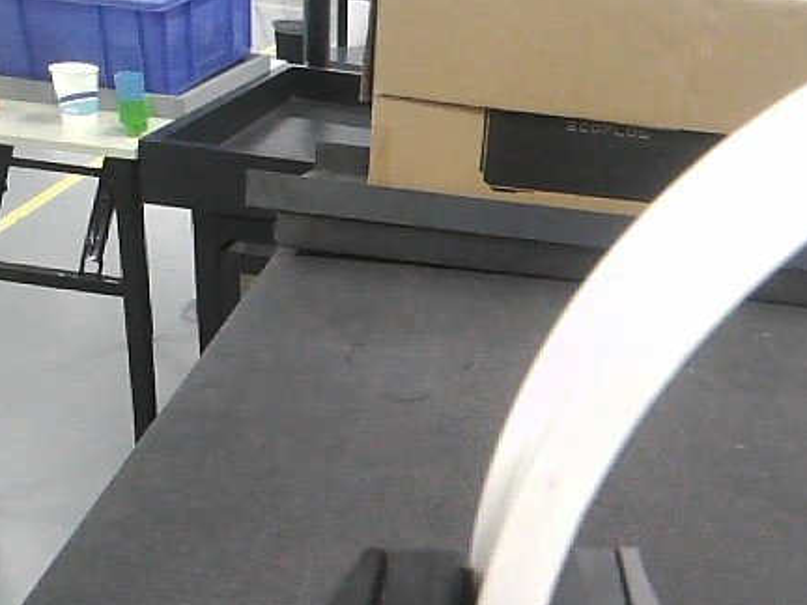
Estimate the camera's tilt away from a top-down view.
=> 65 deg
